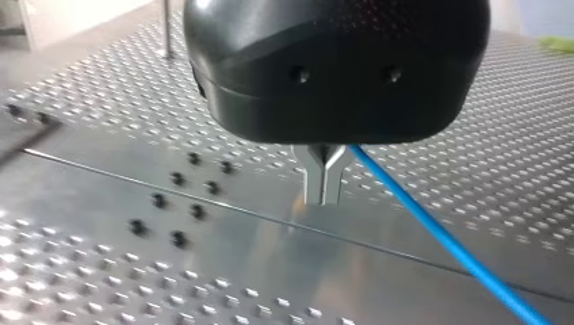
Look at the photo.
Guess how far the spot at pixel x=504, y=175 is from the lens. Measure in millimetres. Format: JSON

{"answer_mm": 404}

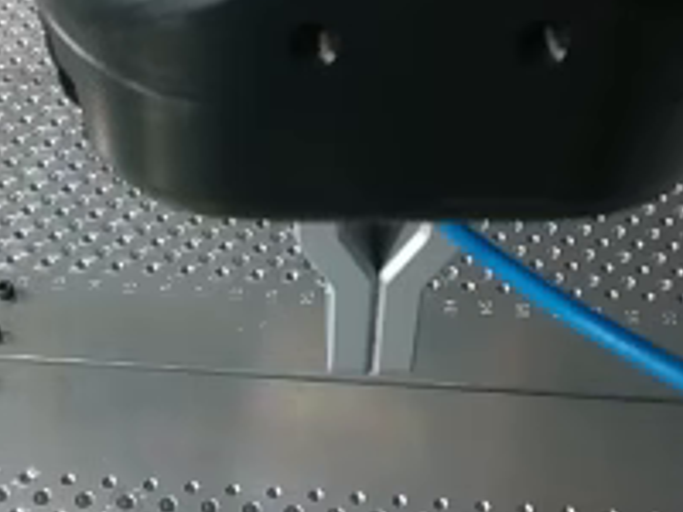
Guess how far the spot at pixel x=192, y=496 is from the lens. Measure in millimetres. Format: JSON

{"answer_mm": 489}

